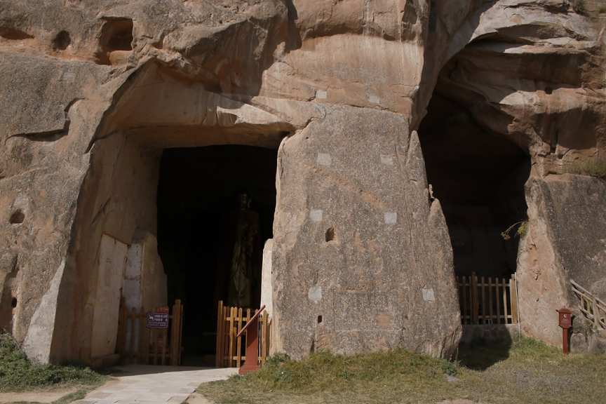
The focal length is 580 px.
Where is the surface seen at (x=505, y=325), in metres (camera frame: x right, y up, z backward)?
(3.83, -2.33, -10.93)

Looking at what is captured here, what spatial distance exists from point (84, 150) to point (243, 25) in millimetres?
3106

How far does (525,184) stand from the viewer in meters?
12.0

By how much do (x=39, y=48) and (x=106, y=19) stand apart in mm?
1094

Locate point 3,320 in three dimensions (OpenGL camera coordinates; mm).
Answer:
(-3799, -1510, -7336)

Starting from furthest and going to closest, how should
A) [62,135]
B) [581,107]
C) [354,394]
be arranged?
[581,107] → [62,135] → [354,394]

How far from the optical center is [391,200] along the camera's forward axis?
8789mm

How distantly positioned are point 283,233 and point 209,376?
226 centimetres

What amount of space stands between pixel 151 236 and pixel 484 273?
860cm

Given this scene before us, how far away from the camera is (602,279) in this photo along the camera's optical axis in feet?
35.1

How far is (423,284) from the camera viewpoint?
331 inches

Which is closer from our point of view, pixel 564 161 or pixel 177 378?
pixel 177 378

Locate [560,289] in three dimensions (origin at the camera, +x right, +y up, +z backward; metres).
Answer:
(4.71, -1.59, -10.55)

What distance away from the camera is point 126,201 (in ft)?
31.4

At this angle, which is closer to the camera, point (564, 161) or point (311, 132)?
point (311, 132)

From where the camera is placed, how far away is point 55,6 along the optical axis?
29.0 feet

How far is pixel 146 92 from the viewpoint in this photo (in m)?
9.06

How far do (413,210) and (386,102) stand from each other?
76.2 inches

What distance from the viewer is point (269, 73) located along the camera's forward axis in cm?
942

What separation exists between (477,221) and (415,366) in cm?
861

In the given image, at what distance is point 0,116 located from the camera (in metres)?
8.21

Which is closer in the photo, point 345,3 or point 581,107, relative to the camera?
point 345,3

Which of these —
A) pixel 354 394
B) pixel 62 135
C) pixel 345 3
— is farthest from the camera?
pixel 345 3
